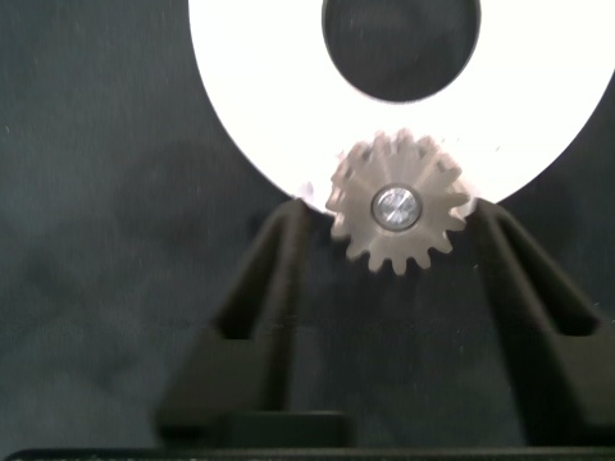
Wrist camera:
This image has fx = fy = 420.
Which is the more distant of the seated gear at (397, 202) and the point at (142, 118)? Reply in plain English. Looks like the point at (142, 118).
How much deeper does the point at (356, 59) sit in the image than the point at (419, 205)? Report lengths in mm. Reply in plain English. The point at (356, 59) sits 30 mm further back.
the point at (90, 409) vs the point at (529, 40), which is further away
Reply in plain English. The farther one is the point at (90, 409).
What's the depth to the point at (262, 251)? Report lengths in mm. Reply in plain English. 99 mm or so.
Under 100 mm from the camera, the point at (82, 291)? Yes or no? no
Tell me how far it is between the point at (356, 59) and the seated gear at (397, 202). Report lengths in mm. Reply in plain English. Somewhere around 59 mm.
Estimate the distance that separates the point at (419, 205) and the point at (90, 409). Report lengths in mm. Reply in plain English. ~199 mm
